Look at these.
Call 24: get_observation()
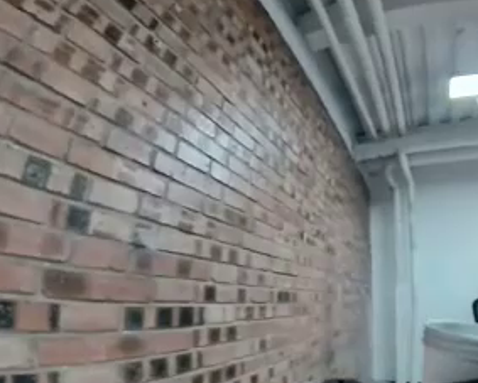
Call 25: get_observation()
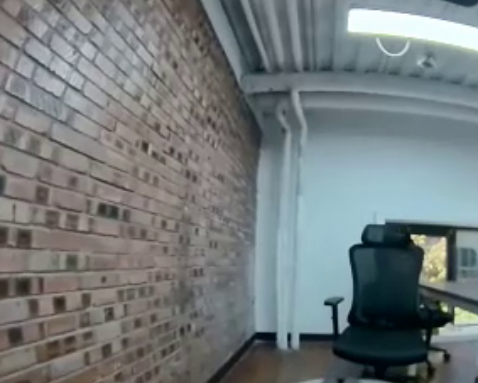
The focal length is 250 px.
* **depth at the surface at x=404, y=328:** 4 ft
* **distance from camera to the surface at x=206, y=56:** 5 ft
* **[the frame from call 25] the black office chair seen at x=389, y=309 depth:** 4 ft
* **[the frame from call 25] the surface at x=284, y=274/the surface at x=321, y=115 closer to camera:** The surface at x=284, y=274
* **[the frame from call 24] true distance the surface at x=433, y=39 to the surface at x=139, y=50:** 6 ft
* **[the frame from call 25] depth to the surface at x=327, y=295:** 7 ft
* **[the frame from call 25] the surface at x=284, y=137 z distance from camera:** 8 ft
